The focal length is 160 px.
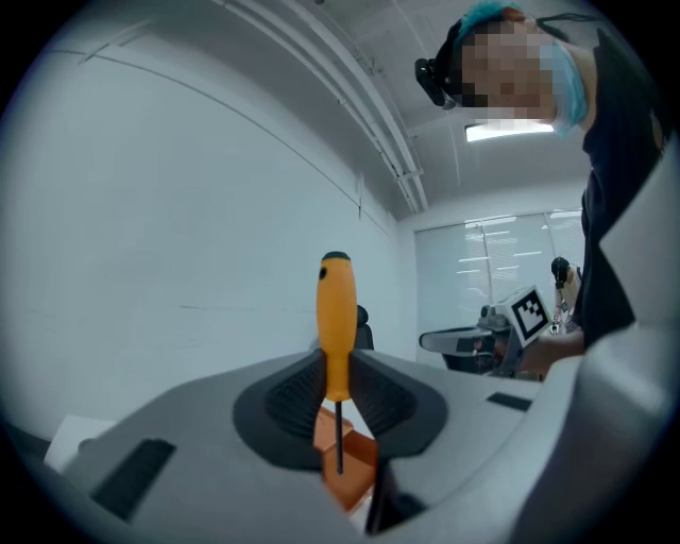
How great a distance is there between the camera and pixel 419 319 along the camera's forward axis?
7.393 ft

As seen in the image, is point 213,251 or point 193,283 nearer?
point 193,283

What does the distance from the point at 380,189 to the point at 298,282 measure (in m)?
2.137

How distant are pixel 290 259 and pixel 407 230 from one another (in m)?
2.417

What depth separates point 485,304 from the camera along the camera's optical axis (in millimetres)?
1726

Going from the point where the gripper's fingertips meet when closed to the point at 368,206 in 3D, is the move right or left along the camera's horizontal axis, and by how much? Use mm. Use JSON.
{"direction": "right", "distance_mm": 361}

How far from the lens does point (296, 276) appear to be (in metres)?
0.922

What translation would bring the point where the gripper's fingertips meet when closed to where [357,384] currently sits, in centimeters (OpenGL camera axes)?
(0.6, -2.3, 1.5)

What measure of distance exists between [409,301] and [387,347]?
2.860 feet

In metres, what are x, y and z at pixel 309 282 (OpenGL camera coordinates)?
(-0.175, -0.066, -1.002)

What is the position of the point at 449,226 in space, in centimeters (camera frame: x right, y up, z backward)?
(181.7, 72.5, -222.0)

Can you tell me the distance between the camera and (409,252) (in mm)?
2560

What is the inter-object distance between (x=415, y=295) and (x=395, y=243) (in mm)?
904

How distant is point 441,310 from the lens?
208.4 cm

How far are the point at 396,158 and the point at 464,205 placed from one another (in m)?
1.517

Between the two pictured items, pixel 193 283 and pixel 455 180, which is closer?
pixel 193 283

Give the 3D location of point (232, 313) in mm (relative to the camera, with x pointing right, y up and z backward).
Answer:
(-458, -185, -613)

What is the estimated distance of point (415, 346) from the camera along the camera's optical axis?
2187 mm

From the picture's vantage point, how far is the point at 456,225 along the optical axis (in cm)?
216.2

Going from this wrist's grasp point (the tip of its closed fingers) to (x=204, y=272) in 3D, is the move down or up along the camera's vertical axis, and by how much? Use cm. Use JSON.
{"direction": "up", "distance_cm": 5.0}

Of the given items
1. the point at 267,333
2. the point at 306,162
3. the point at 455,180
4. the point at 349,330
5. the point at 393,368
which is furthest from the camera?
the point at 455,180

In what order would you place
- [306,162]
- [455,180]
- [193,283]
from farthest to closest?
[455,180], [306,162], [193,283]

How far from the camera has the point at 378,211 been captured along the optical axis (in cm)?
209.1

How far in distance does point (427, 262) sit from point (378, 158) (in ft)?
6.581

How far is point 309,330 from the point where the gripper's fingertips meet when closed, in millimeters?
927

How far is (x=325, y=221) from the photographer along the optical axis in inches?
46.11

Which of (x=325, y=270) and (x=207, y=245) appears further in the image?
(x=207, y=245)
